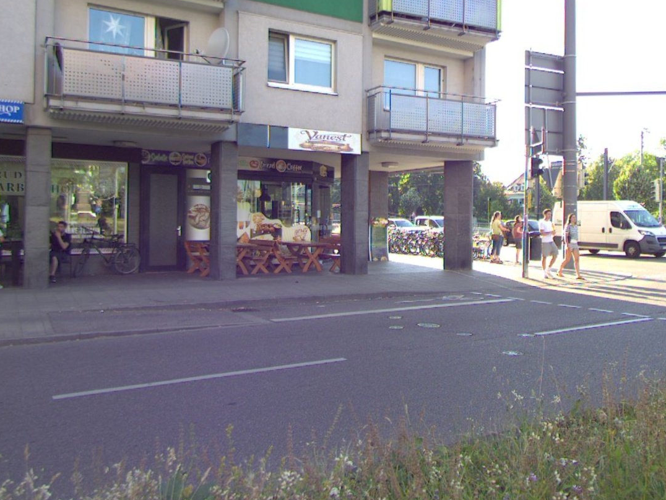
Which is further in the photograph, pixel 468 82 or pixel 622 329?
pixel 468 82

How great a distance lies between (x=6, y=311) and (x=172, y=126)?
212 inches

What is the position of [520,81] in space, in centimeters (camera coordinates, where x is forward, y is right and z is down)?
(1933, 615, -530)

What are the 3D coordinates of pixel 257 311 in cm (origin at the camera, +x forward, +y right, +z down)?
(1032, -123, 97)

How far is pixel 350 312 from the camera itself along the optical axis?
1019 cm

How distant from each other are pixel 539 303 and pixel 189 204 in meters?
9.79

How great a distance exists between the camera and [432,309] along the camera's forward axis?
402 inches

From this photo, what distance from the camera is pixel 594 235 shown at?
26876 millimetres

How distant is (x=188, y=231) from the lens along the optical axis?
1664 centimetres

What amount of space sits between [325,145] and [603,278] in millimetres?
7852

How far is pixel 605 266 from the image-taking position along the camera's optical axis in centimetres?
1866

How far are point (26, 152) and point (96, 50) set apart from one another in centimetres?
239

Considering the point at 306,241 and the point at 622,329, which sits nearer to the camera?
the point at 622,329

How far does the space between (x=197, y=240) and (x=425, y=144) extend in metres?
6.52

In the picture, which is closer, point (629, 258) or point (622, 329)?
point (622, 329)

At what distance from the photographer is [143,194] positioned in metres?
15.9

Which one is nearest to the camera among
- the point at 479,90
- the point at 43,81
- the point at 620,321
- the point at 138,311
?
the point at 620,321

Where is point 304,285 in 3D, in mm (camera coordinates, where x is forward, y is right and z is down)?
(12762, -563, 698)

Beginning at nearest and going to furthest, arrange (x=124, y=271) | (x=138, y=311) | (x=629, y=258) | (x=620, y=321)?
(x=620, y=321) → (x=138, y=311) → (x=124, y=271) → (x=629, y=258)

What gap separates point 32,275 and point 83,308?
3.03 meters

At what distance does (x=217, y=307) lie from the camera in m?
10.9

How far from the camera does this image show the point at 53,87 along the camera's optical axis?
12.7 metres

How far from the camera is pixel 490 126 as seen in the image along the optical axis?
16333 millimetres
